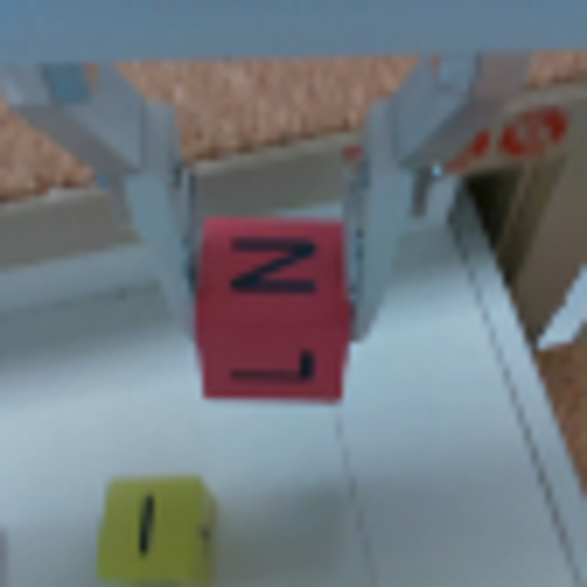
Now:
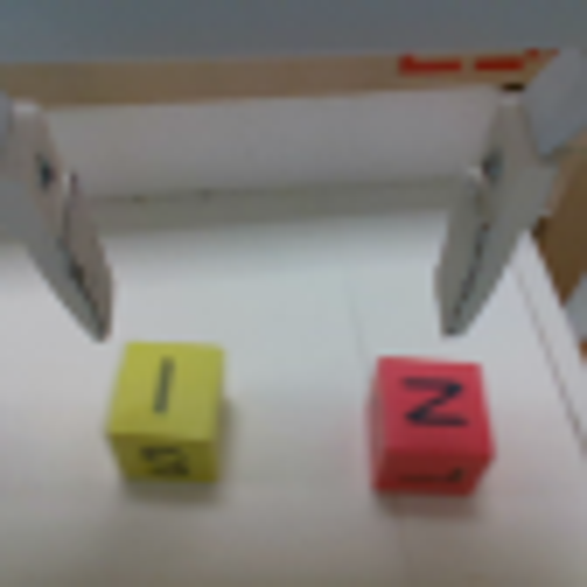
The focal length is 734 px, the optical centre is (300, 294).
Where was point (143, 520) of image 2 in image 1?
out of view
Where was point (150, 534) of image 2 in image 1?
out of view
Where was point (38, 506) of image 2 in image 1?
out of view
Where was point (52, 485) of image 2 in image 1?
out of view
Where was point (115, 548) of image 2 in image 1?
out of view
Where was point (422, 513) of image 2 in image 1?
out of view
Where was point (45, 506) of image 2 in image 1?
out of view
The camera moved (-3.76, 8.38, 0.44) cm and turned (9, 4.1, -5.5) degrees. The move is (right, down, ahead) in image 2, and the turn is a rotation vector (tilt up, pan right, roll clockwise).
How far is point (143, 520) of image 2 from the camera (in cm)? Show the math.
Match in image 1: out of view, so can't triangulate
Depth: about 24.5 cm
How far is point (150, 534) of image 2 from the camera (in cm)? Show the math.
Match in image 1: out of view, so can't triangulate
Depth: about 24.3 cm
